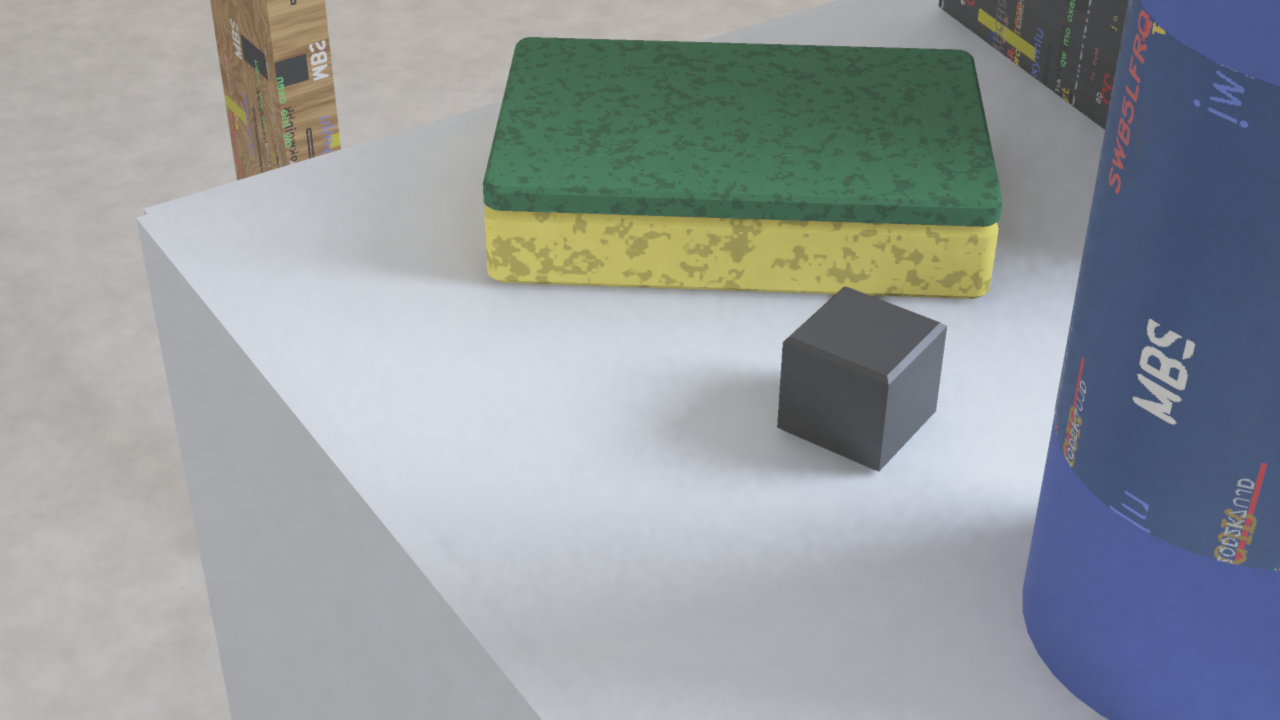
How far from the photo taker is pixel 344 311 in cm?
38.1

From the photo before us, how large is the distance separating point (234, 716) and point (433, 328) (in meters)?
0.180

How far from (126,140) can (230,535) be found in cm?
259.2

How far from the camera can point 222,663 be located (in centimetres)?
49.3

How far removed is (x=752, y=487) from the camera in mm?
336

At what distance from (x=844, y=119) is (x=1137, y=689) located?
158mm

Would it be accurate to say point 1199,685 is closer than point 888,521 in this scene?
Yes

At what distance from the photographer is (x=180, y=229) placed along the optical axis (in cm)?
40.6

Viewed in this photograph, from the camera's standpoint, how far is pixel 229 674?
1.607ft

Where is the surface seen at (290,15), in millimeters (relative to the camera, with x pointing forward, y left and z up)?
(1517, 293, 289)

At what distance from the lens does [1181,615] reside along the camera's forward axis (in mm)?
271

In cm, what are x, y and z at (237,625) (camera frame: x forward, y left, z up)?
(46.1, 10.2, -6.8)

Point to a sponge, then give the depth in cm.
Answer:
(742, 169), 38.0 cm

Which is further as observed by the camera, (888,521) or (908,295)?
(908,295)

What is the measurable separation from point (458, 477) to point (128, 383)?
2141 mm

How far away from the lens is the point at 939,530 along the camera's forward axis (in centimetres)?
32.7

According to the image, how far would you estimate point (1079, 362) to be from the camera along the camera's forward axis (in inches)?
10.68

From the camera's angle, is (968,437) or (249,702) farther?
(249,702)
